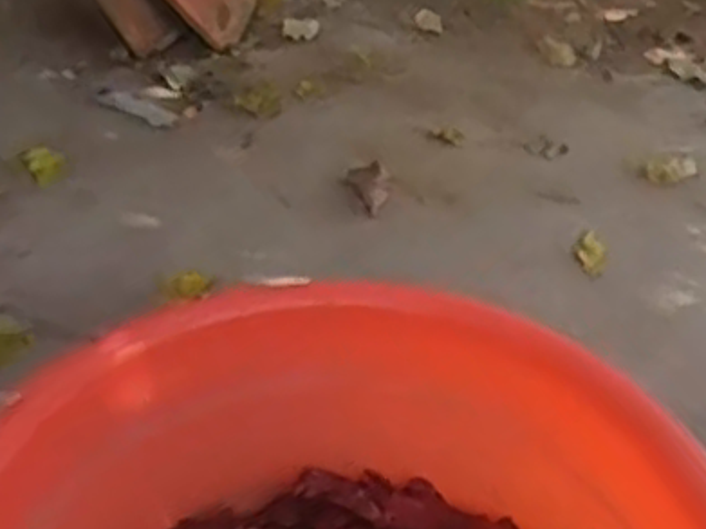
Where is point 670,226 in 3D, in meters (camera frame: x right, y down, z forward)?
(0.392, -0.047, 1.385)

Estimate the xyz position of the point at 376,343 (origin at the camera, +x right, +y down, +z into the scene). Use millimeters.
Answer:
(21, 69, 986)

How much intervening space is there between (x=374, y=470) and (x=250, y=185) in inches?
18.35

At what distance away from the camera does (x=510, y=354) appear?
38.39 inches

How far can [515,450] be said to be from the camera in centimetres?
102.1

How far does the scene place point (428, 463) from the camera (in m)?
1.045

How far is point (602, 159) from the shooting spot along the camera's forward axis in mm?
1489

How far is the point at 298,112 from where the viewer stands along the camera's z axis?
1.539m

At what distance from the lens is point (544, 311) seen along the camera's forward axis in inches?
50.42

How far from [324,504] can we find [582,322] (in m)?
0.409

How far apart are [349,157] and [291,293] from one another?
0.483 metres

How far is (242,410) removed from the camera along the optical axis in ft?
3.295

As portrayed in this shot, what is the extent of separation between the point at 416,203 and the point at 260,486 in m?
0.475

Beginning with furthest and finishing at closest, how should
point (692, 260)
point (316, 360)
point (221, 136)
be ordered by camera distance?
point (221, 136)
point (692, 260)
point (316, 360)

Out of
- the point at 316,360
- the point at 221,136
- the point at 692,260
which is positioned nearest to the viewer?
the point at 316,360

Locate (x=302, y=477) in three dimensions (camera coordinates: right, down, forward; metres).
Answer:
(-0.045, 0.192, 1.032)

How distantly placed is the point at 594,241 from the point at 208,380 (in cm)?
58.7

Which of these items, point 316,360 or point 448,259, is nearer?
point 316,360

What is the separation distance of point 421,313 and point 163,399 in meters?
0.230

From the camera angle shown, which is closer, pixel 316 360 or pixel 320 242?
pixel 316 360

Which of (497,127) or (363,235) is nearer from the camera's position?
(363,235)

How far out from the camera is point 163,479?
1.011 m

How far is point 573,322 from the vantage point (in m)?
1.268
